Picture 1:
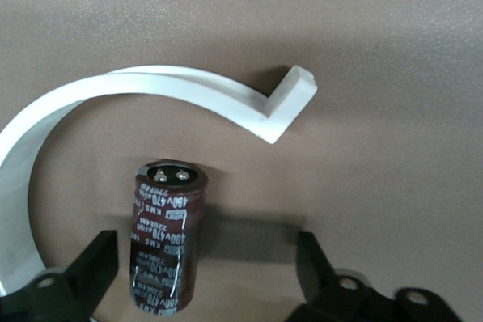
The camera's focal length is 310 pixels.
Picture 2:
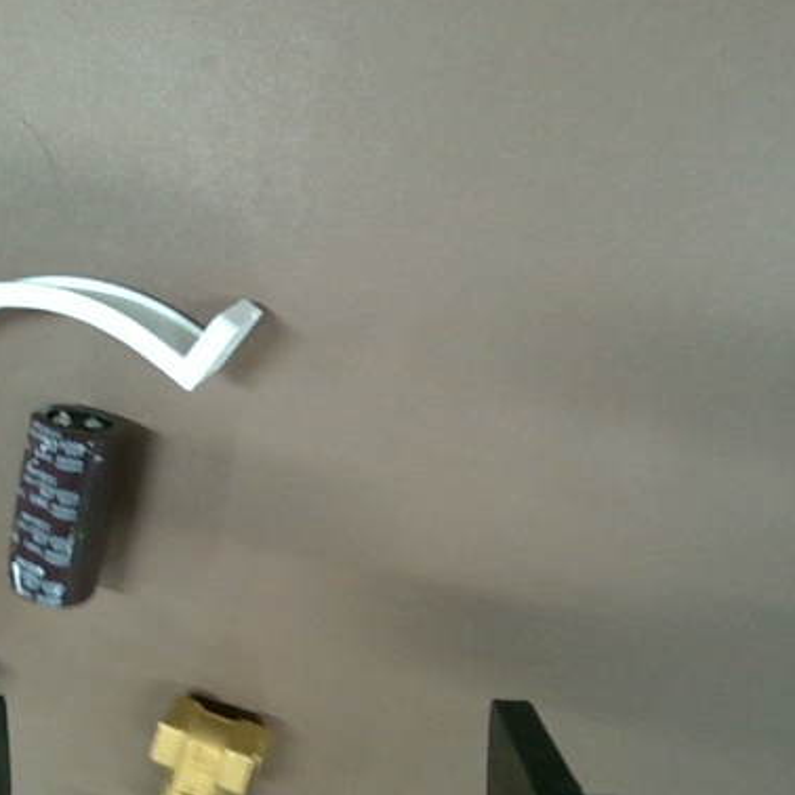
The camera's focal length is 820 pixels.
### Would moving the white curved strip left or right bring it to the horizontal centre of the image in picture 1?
right

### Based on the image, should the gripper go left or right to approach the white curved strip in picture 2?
left

